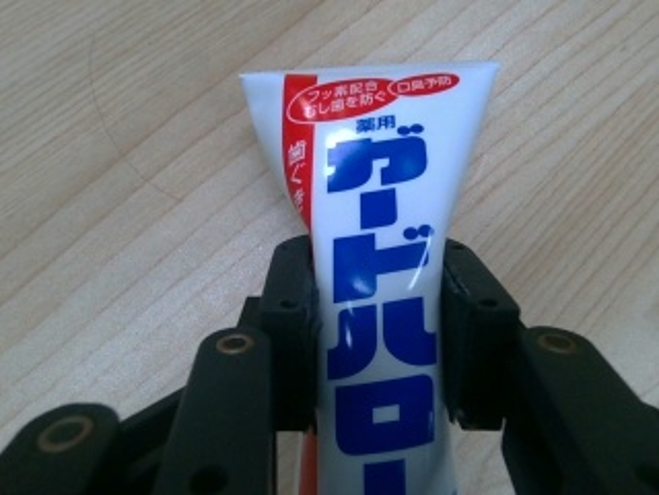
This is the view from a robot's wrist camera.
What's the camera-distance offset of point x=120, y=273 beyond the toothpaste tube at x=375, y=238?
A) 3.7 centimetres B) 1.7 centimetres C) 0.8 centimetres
A
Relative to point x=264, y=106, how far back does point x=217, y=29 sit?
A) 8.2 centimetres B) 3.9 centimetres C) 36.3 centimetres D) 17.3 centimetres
B
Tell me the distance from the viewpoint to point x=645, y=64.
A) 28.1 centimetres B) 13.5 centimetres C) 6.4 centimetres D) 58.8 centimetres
B
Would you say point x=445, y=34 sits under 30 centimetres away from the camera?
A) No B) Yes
B
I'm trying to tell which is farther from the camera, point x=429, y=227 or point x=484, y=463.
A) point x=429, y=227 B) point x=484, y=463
B
